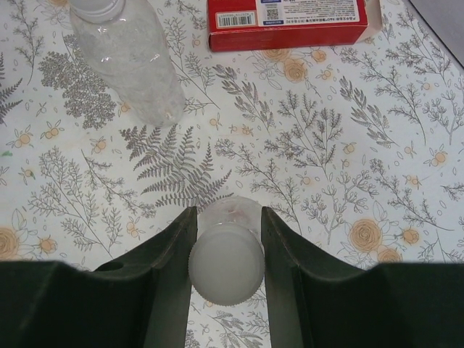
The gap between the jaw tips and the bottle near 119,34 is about 134 mm.
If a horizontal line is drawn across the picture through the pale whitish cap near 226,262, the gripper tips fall above it.
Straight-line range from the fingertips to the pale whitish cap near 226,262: 40 mm.
